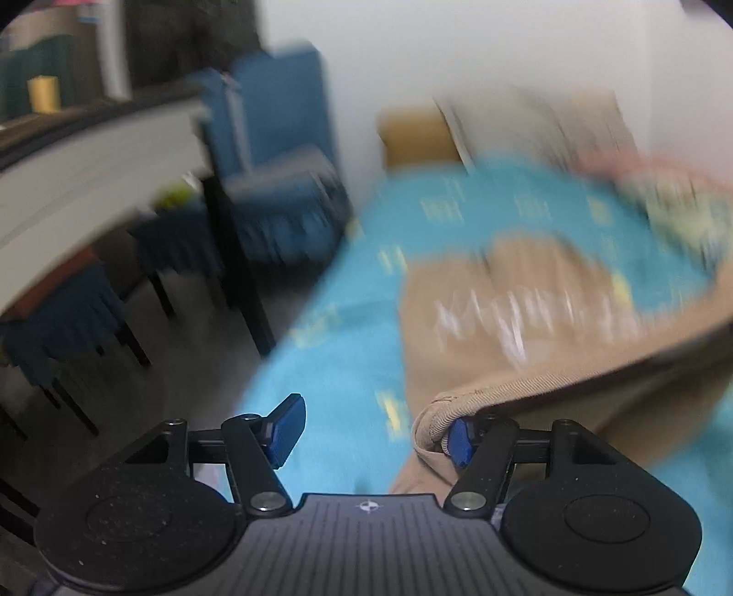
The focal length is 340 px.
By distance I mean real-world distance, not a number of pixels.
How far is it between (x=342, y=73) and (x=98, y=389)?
1513 millimetres

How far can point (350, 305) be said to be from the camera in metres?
0.44

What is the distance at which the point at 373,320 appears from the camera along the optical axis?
0.41 meters

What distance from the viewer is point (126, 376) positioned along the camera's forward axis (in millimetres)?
1017

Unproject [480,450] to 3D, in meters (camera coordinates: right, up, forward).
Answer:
(0.029, -0.034, 0.081)

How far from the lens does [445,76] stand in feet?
3.18

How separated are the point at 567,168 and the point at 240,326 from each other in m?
1.22

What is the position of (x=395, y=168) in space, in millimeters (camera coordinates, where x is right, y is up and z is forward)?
(82, 513, 1070)

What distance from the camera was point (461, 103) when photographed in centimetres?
90.8

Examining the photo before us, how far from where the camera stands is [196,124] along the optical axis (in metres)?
0.57

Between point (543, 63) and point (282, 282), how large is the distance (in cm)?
133.9

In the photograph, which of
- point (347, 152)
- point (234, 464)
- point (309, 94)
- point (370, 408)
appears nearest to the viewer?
point (234, 464)

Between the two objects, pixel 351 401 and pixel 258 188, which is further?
pixel 258 188

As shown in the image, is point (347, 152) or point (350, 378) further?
point (347, 152)

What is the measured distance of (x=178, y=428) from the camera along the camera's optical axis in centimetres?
8.4

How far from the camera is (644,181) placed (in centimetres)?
55.9

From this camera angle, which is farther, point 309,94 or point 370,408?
point 309,94

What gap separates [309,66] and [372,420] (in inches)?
50.29

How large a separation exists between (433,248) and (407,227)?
0.352 ft

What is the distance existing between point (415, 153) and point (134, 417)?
4.088 feet

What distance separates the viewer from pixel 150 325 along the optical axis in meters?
1.25

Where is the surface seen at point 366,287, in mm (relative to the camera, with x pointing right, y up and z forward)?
(-7, 47, 479)

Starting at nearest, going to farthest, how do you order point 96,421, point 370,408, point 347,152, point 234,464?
point 234,464, point 370,408, point 96,421, point 347,152
